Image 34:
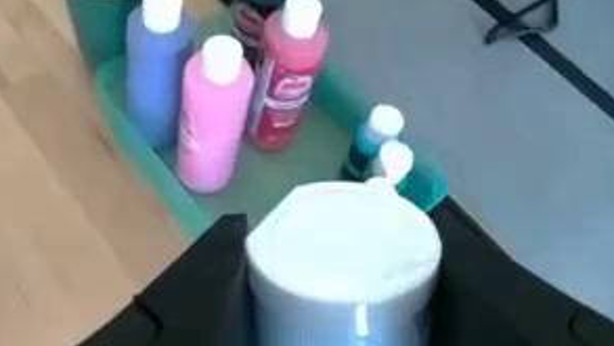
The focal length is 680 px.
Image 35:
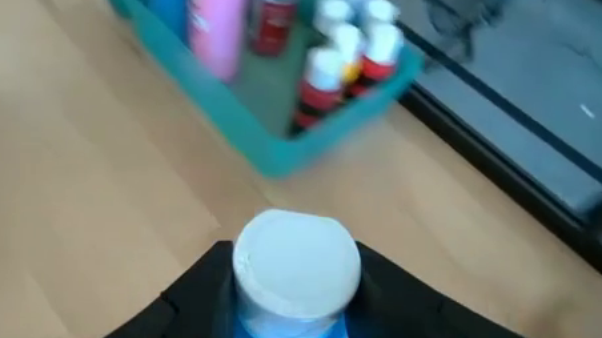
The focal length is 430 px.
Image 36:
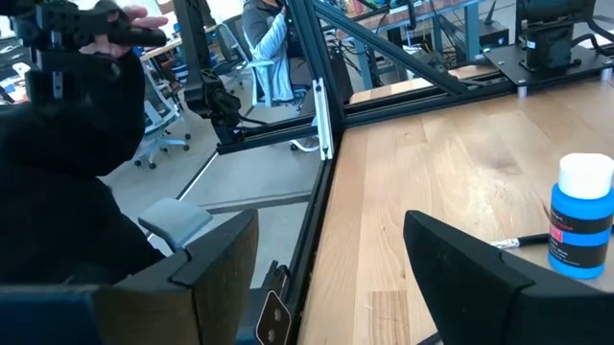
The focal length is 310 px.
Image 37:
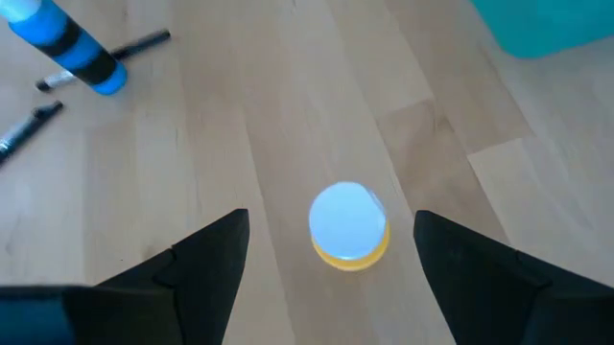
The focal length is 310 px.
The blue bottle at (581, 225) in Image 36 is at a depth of 21.5 cm.
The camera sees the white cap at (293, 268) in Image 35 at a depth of 8.9 cm.
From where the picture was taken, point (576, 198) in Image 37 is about 18.5 cm away.
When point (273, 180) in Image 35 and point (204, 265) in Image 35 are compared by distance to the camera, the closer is point (204, 265) in Image 35.
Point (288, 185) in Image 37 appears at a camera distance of 22.0 cm.
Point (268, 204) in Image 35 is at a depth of 38.0 cm.
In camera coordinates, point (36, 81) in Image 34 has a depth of 60.5 cm.
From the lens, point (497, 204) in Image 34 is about 166.0 cm away.
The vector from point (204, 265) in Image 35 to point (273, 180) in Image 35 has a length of 30.9 cm.
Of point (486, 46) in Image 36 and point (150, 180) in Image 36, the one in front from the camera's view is point (486, 46) in Image 36.
